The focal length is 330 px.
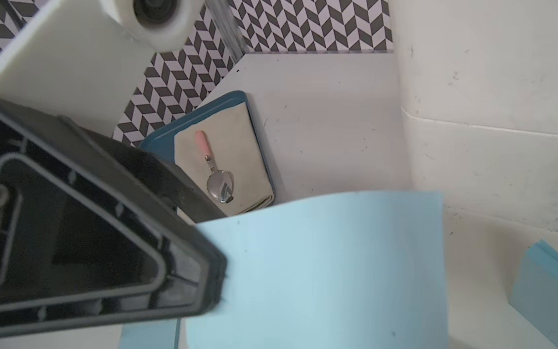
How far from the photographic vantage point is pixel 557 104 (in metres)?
0.157

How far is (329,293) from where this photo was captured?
2.76 inches

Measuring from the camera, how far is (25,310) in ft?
0.315

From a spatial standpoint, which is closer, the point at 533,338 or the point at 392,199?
the point at 392,199

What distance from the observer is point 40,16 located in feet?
0.398

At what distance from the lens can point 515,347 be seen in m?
0.227

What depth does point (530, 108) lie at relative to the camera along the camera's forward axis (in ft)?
0.543

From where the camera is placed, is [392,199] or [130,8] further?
[130,8]

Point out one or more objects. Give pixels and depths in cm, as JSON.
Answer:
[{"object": "spoon", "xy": [215, 174], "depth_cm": 48.2}, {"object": "beige cloth", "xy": [230, 146], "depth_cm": 51.8}]

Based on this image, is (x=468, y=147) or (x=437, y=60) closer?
(x=437, y=60)

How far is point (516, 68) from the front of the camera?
158mm

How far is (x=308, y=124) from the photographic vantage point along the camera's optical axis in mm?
504

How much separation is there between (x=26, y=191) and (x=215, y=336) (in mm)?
75

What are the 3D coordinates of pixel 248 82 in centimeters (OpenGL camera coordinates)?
(-5.6, 16.0, -65.7)

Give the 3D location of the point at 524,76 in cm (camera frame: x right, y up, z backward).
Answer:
(11.6, 4.3, -15.8)

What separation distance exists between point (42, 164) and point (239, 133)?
0.436 metres

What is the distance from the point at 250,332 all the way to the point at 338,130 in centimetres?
41.1

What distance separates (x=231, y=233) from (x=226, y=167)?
0.409 m
